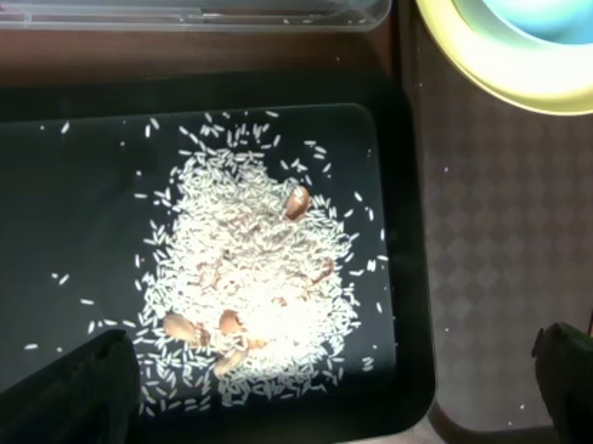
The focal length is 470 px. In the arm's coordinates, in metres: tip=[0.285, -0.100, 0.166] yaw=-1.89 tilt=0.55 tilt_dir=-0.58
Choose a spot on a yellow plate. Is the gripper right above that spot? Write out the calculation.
Yellow plate: pixel (556, 79)
Going straight down, the gripper lands at: (283, 269)
Offset right in the image ≈ 0.168 m
Offset up in the image ≈ 0.118 m
Image right, in the arm's axes = (cos(yaw), sin(yaw)) = (cos(-1.89), sin(-1.89)) = (-0.314, -0.949)
Image up, in the arm's axes = (-sin(yaw), cos(yaw)) = (0.949, -0.314)
Move = offset right × image right + offset up × image up = 0.168 × (-0.314, -0.949) + 0.118 × (0.949, -0.314) = (0.059, -0.196) m
Goal = tip + move = (0.285, -0.100) + (0.059, -0.196) = (0.344, -0.296) m
Length of the move = √(0.059² + (-0.196)²) = 0.205 m
Lined up (within 0.02 m)? 0.205 ≥ 0.02, so no
